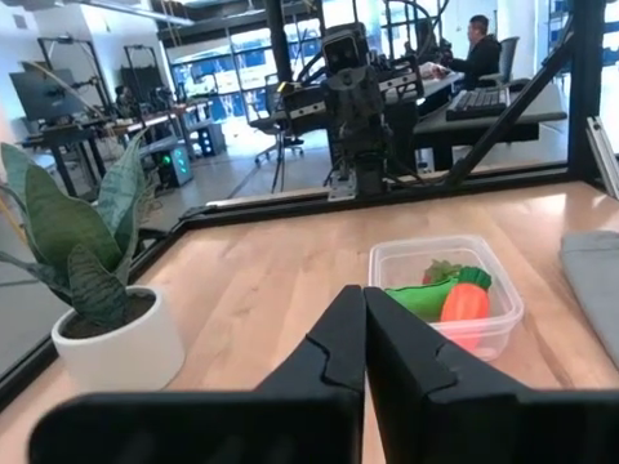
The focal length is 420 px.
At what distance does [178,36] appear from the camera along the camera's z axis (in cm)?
518.0

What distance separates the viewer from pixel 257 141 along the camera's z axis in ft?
18.854

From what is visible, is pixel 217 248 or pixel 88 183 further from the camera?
pixel 88 183

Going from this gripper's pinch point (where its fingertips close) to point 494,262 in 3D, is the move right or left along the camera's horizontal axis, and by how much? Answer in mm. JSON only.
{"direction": "right", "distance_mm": 162}

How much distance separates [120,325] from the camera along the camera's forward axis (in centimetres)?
39.1

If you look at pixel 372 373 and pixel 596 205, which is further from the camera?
pixel 596 205

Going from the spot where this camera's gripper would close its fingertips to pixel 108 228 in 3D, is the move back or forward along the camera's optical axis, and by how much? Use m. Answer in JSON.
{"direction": "forward", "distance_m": 0.240}

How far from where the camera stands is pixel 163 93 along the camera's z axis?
496.6 cm

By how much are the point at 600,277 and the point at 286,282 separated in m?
0.355

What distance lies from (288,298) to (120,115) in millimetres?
4806

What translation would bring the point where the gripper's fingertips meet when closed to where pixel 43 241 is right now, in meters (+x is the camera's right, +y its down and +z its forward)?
(-0.218, -0.013, 0.217)

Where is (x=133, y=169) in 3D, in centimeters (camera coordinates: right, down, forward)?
(-16.6, -5.9, 40.3)

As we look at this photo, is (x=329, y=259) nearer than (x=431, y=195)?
Yes

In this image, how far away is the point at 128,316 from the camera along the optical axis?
40.2 cm

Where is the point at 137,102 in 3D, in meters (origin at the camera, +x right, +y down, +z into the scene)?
(-1.885, -1.420, 4.661)

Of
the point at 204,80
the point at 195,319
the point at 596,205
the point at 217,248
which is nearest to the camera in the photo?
the point at 195,319

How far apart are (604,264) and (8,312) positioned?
11.290 ft

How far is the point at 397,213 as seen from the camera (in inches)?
28.42

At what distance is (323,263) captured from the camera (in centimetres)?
58.8

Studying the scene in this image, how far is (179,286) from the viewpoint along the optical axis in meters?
0.610

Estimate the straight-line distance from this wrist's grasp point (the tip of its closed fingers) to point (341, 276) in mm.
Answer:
438

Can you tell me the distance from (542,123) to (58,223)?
3.293 ft

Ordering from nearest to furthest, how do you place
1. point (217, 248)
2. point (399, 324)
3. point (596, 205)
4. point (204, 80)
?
point (399, 324) < point (596, 205) < point (217, 248) < point (204, 80)

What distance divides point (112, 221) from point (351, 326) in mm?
360

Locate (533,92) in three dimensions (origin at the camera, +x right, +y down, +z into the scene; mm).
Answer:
(379, -237, 689)

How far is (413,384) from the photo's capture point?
0.210ft

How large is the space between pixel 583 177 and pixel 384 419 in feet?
2.556
